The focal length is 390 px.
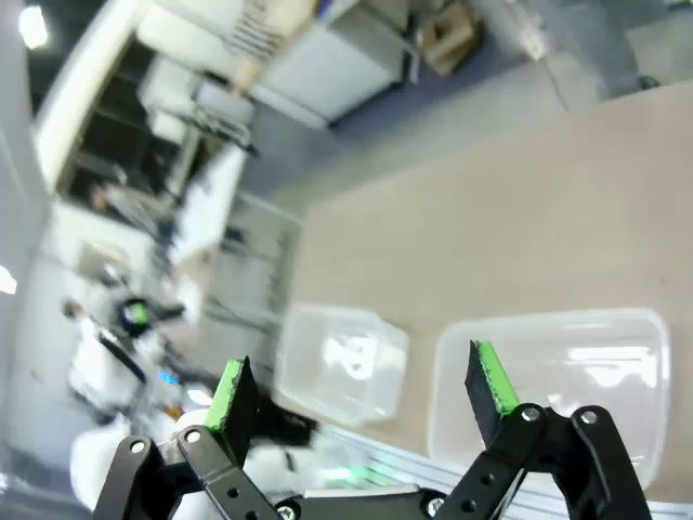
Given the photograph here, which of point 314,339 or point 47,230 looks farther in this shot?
point 47,230

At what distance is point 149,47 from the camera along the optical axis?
4.434 meters

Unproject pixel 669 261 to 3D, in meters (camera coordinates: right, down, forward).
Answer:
(0.423, -0.008, 0.390)

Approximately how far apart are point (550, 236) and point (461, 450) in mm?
367

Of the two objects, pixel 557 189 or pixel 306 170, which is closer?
pixel 557 189

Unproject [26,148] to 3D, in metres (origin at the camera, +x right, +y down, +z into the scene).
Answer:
(-3.070, -1.138, 2.725)

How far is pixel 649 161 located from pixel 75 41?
621.0 cm

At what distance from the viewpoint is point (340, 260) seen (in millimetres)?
981

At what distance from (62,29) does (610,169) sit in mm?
6336

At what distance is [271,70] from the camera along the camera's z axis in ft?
8.205

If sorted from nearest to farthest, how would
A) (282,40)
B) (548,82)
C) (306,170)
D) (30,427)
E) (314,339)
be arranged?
(314,339), (548,82), (282,40), (306,170), (30,427)

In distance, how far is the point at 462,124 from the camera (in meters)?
1.901

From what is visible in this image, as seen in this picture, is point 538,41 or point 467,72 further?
point 467,72

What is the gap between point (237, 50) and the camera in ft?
7.510

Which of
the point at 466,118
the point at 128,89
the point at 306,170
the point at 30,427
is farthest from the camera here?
the point at 128,89

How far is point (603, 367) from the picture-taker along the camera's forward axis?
43.2 cm

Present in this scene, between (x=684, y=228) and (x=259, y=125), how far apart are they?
15.929ft

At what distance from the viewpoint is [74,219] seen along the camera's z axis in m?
4.205

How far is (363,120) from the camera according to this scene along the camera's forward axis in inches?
107.42

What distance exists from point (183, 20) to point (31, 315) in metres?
4.361

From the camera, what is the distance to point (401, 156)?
7.382 feet

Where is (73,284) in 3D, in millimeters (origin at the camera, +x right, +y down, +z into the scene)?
(-3482, 210, 4140)

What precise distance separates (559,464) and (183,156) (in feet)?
16.500
